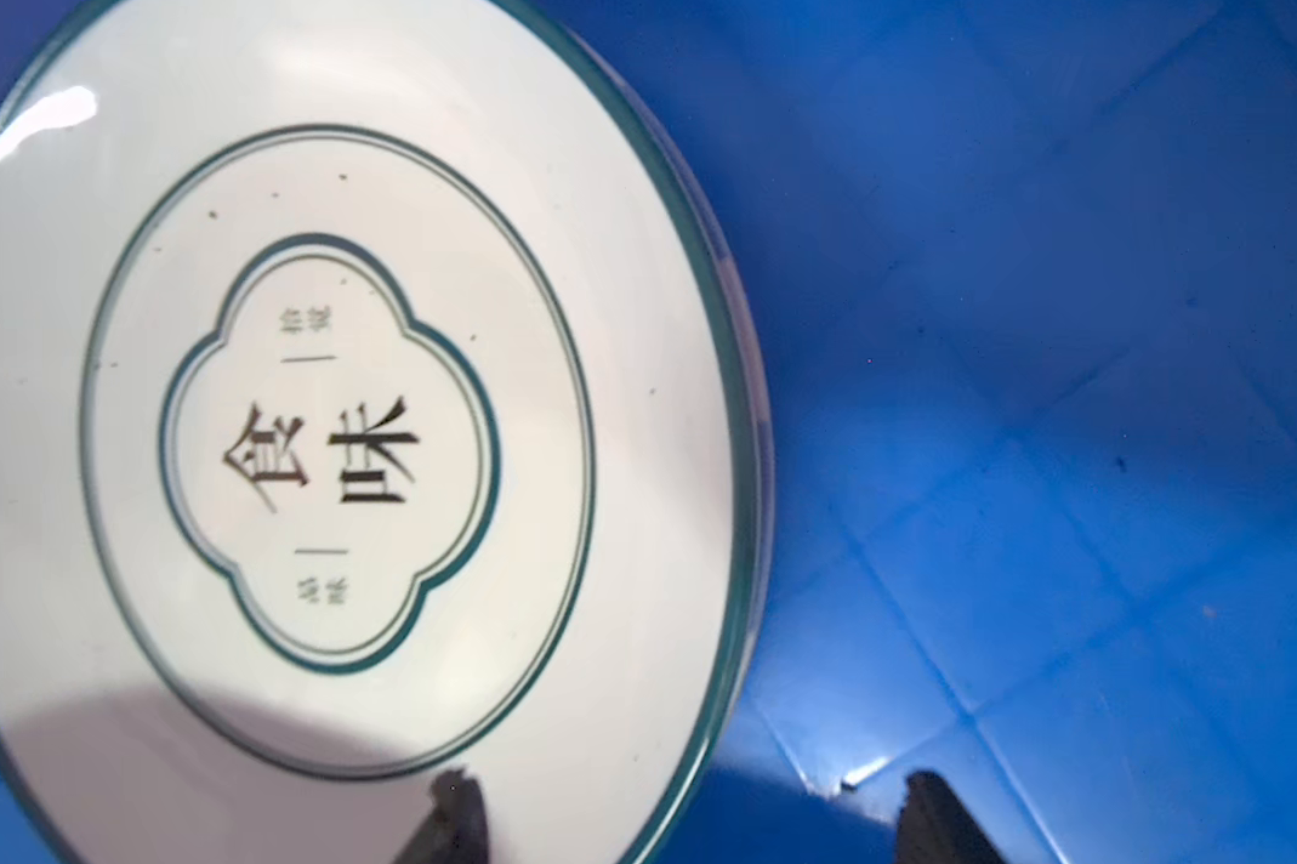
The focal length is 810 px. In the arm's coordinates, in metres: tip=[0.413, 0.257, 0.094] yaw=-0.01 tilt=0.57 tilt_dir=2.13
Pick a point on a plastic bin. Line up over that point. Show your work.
Plastic bin: at (1255, 37)
Going straight down, the gripper lands at: (805, 625)
Gap right in the image ~ 0.078 m
Gap up in the image ~ 0.100 m
Image right, in the arm's axes = (cos(yaw), sin(yaw)) = (cos(-0.01), sin(-0.01)) = (1.000, -0.010)
Image up, in the arm's axes = (-sin(yaw), cos(yaw)) = (0.010, 1.000)
Move = gap right * image right + gap up * image up = 0.078 * (1.000, -0.010) + 0.100 * (0.010, 1.000) = (0.079, 0.099) m
Target = tip + move = (0.413, 0.257) + (0.079, 0.099) = (0.492, 0.356) m
Distance to move = sqrt(0.079**2 + 0.099**2) = 0.127 m
Lined up before moving (within 0.02 m)? 0.127 >= 0.02, so no
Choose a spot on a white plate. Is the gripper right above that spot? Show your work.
White plate: at (348, 452)
Going straight down, the gripper lands at: (805, 625)
Gap right in the image ~ -0.092 m
Gap up in the image ~ 0.031 m
Image right, in the arm's axes = (cos(yaw), sin(yaw)) = (cos(-0.01), sin(-0.01)) = (1.000, -0.010)
Image up, in the arm's axes = (-sin(yaw), cos(yaw)) = (0.010, 1.000)
Move = gap right * image right + gap up * image up = -0.092 * (1.000, -0.010) + 0.031 * (0.010, 1.000) = (-0.092, 0.032) m
Target = tip + move = (0.413, 0.257) + (-0.092, 0.032) = (0.321, 0.289) m
Distance to move = sqrt((-0.092)**2 + 0.032**2) = 0.097 m
Lined up (within 0.02 m)? 0.097 >= 0.02, so no
